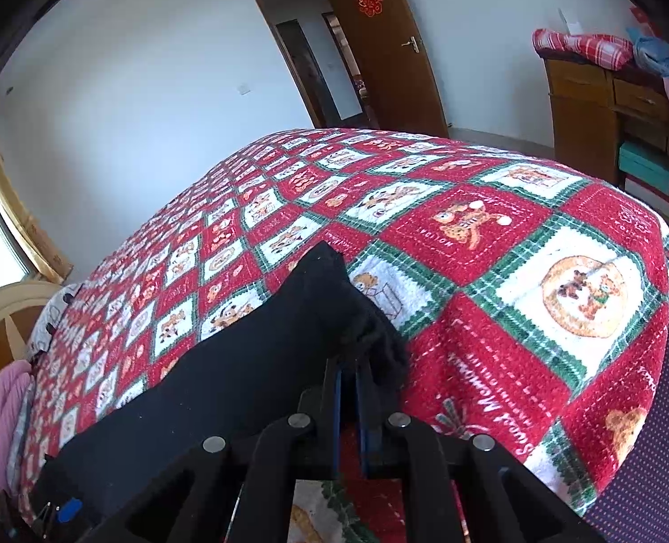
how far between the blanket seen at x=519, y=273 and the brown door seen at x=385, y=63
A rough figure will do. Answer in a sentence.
The distance from the blanket seen at x=519, y=273 to the brown door seen at x=385, y=63 is 9 feet.
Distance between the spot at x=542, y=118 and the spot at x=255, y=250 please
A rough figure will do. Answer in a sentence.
The spot at x=542, y=118 and the spot at x=255, y=250 sit about 6 feet from each other.
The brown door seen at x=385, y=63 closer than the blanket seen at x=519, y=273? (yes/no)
no
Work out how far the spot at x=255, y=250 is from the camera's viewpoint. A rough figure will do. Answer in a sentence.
Along the camera's viewing axis, the spot at x=255, y=250 is 1 foot out.
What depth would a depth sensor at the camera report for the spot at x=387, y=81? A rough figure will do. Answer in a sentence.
The spot at x=387, y=81 has a depth from the camera of 7 feet.
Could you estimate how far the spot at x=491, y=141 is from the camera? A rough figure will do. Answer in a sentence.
The spot at x=491, y=141 is at a depth of 5 feet.
